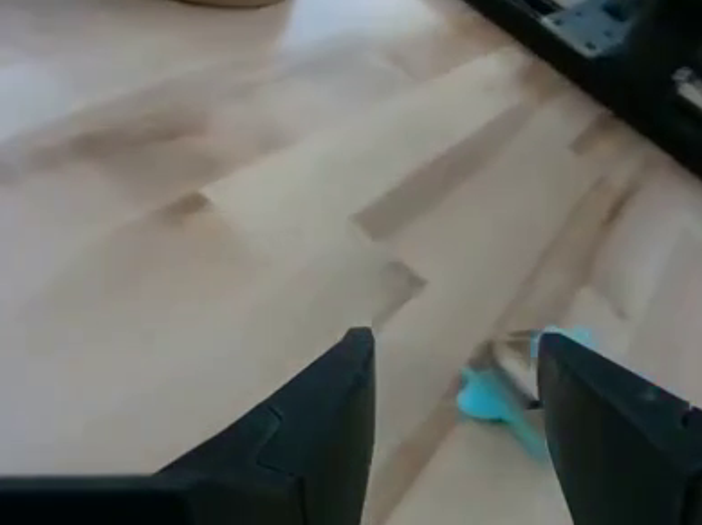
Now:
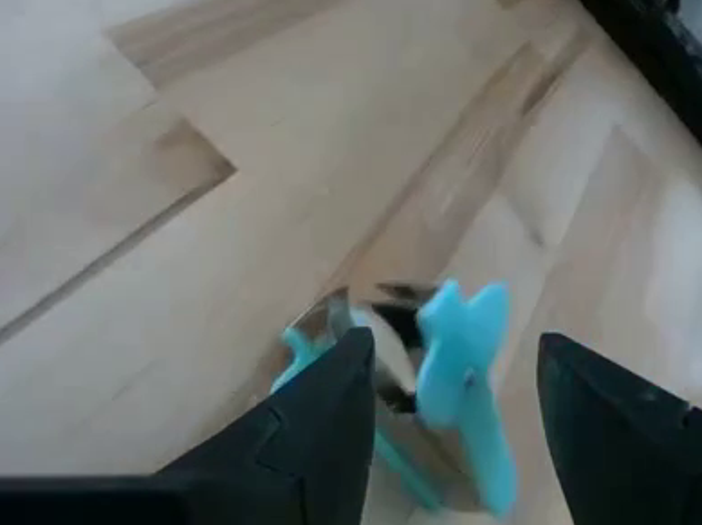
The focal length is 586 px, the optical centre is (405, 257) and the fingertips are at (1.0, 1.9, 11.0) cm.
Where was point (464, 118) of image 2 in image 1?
[559, 234]
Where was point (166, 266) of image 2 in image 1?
[395, 338]
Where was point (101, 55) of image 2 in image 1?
[348, 230]
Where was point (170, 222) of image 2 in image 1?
[393, 315]
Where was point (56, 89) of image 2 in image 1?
[330, 250]
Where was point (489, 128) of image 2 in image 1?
[578, 239]
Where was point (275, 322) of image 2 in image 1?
[457, 365]
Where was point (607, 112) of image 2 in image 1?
[675, 218]
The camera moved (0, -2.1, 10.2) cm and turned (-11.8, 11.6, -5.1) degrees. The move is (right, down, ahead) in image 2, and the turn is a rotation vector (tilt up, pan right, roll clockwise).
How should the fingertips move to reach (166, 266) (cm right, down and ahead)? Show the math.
Match in image 1: (395, 338)
Lens distortion: small
Corrected for the turn = (395, 338) rotated by (11.8, -11.6, 5.1) degrees = (273, 210)
Shift in x = 273 - 166 = 107 px
Pixels from centre = 273 - 405 = -132 px
Depth = (focal length * move right - pixels from centre * move ahead) / shift = (586 * 0 - (-132) * 10.2) / 107 = (0 - (-1346.4)) / 107 = 1346.4 / 107 = 12.6 cm
Right of the camera = (x - centre x) * depth / focal length = (166 - 405) * 12.6 / 586 = -5.1 cm
Down from the camera = (y - centre y) * depth / focal length = (266 - 257) * 12.6 / 586 = 0.2 cm
Offset = (right, down, depth) - fingertips = (-5.1, 0.2, 12.6) - (1.0, 1.9, 11.0) = (-6.1, -1.7, 1.6) cm
Would closing now pinch that exact spot? no
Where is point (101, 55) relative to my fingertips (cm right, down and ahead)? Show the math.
Match in image 1: (348, 230)
Lens distortion: small
Corrected for the turn = (348, 230) rotated by (11.8, -11.6, 5.1) degrees = (228, 91)
Shift in x = 228 - 101 = 127 px
Pixels from centre = 228 - 405 = -177 px
Depth = (focal length * move right - pixels from centre * move ahead) / shift = (586 * 0 - (-177) * 10.2) / 127 = (0 - (-1805.4)) / 127 = 1805.4 / 127 = 14.2 cm
Right of the camera = (x - centre x) * depth / focal length = (101 - 405) * 14.2 / 586 = -7.4 cm
Down from the camera = (y - centre y) * depth / focal length = (55 - 257) * 14.2 / 586 = -4.9 cm
Offset = (right, down, depth) - fingertips = (-7.4, -4.9, 14.2) - (1.0, 1.9, 11.0) = (-8.4, -6.8, 3.2) cm
Would closing now pinch that exact spot? no
